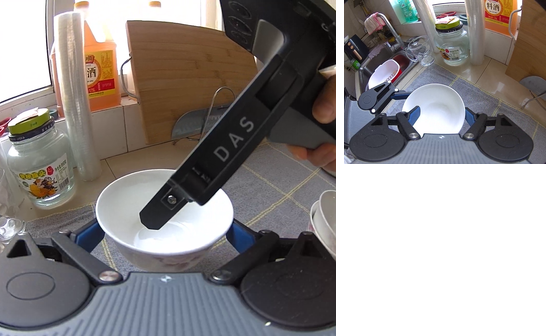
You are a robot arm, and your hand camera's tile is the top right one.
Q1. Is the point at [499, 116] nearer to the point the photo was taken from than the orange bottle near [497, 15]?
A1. yes

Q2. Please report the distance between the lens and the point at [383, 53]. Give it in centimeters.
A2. It's roughly 70.6 cm from the lens.

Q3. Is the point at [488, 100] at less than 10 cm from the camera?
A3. no

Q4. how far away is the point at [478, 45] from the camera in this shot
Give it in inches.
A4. Around 9.1 in.

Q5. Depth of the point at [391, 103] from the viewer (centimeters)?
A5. Around 29.7 cm.

